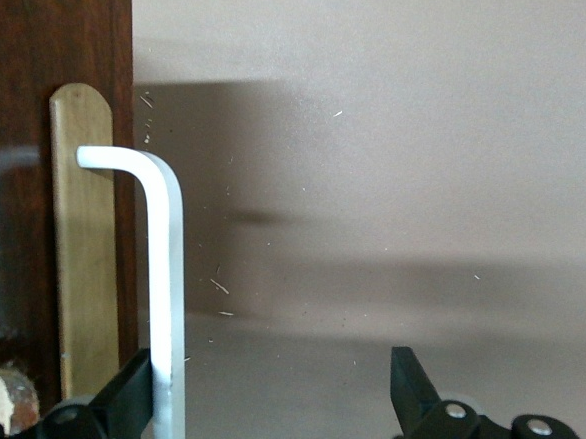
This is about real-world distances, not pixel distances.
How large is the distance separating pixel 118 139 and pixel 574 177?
0.26m

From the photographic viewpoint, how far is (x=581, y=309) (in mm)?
246

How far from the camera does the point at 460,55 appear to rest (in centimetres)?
24.3

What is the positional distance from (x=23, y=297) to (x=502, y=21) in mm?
288

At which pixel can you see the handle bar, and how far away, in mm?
(166, 275), 128 mm

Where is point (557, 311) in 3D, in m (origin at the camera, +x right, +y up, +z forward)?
(0.175, -0.061, 0.249)

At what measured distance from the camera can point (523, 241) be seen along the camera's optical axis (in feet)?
0.81

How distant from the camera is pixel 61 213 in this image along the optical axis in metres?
0.14

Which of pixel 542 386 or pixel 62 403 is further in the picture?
pixel 542 386

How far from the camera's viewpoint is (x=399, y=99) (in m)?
0.25

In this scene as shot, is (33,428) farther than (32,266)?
No

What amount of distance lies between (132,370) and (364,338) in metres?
0.18

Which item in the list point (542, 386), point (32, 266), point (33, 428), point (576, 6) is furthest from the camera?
point (542, 386)

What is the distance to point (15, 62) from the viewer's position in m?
0.13

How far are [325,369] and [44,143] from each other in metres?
0.23

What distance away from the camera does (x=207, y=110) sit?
0.28m

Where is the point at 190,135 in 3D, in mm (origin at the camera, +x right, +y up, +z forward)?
(-74, 61, 282)

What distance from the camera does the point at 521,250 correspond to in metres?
0.25
